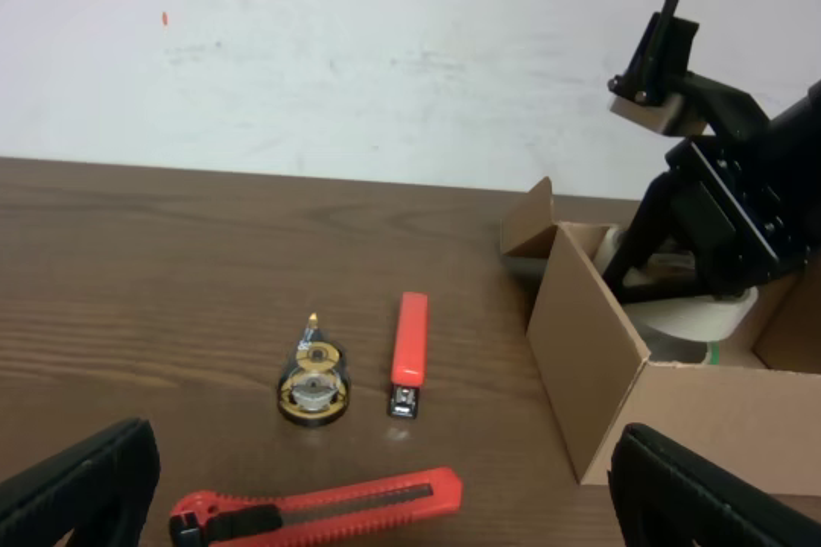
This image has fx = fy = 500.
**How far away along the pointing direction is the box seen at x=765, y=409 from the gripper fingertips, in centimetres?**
11.5

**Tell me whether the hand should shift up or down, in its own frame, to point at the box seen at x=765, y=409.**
down

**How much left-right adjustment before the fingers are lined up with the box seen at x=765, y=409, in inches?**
7.4 right

